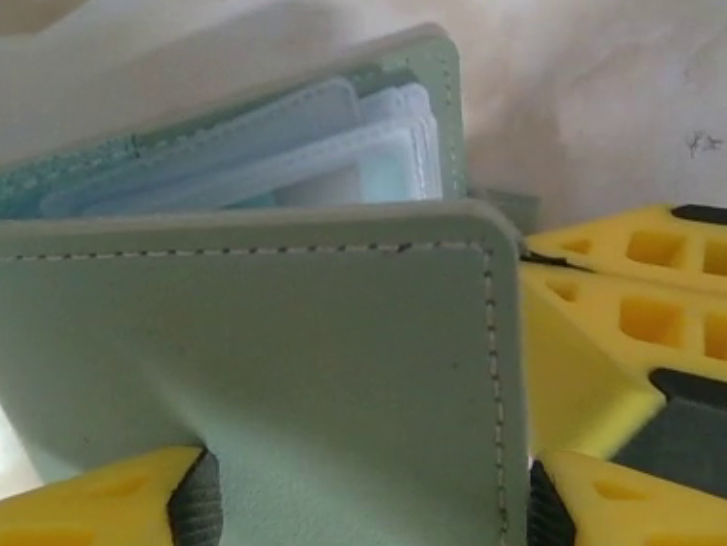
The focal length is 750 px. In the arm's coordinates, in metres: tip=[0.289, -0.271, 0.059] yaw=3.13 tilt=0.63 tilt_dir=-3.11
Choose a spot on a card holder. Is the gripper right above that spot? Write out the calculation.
Card holder: pixel (331, 348)
Where the gripper would land: (369, 484)
Error right in the picture ≈ -0.005 m
Error up in the picture ≈ 0.023 m
Picture right, in the arm's axes = (cos(yaw), sin(yaw)) = (cos(3.13), sin(3.13)) = (-1.000, 0.012)
Picture up, in the arm's axes = (-sin(yaw), cos(yaw)) = (-0.012, -1.000)
Move = error right × picture right + error up × picture up = -0.005 × (-1.000, 0.012) + 0.023 × (-0.012, -1.000) = (0.005, -0.023) m
Goal = tip + move = (0.289, -0.271) + (0.005, -0.023) = (0.294, -0.294) m
Distance to move = √(0.005² + (-0.023)²) = 0.024 m
Lined up (within 0.02 m)? 0.024 ≥ 0.02, so no
